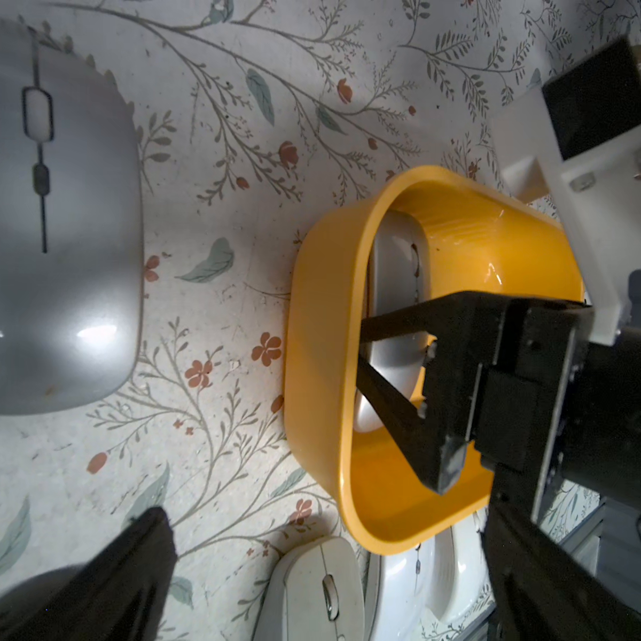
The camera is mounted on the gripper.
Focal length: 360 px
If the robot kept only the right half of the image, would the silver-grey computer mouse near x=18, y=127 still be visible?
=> no
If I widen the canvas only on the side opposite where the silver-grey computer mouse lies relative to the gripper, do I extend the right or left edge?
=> right
